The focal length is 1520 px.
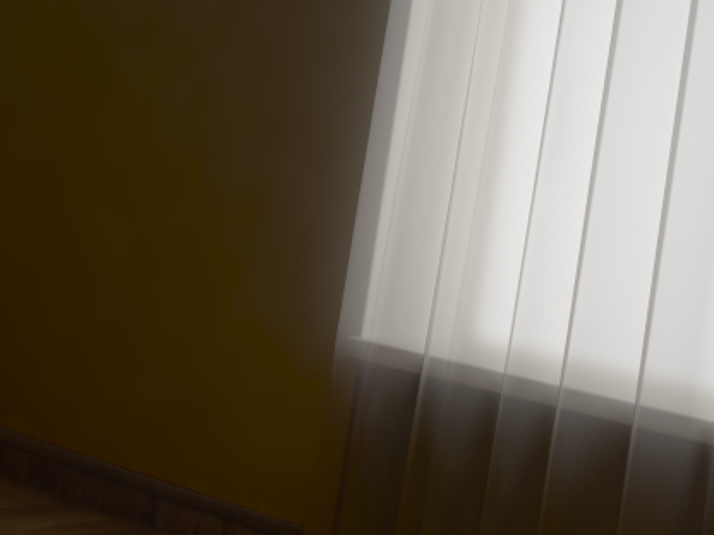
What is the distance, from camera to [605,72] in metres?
2.69

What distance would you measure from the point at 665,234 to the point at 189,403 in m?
1.15

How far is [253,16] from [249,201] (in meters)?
0.40

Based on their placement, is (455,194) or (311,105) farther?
(311,105)

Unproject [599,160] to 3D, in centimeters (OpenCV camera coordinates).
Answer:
(42, -19, 264)

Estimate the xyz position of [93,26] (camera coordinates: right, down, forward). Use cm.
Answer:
(-61, -55, 347)

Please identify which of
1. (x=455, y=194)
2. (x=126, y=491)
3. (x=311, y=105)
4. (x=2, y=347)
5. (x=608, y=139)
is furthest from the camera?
(x=2, y=347)

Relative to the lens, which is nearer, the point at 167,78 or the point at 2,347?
the point at 167,78

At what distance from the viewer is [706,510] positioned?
2562mm

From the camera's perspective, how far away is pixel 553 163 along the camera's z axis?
2708mm

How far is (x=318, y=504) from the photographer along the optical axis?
2.98m

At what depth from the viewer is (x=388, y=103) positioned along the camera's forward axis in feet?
9.59

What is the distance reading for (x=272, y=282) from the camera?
316 cm

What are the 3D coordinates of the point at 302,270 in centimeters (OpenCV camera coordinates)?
(-11, 0, 312)

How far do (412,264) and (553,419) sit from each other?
15.1 inches

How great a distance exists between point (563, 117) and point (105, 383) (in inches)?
49.5

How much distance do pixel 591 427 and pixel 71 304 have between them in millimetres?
1316

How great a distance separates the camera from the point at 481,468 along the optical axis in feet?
9.21

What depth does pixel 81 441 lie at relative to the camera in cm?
342

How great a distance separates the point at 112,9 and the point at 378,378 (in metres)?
1.14

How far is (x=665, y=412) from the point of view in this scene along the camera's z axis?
258 centimetres

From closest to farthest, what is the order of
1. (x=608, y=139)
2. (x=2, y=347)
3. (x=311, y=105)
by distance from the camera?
1. (x=608, y=139)
2. (x=311, y=105)
3. (x=2, y=347)
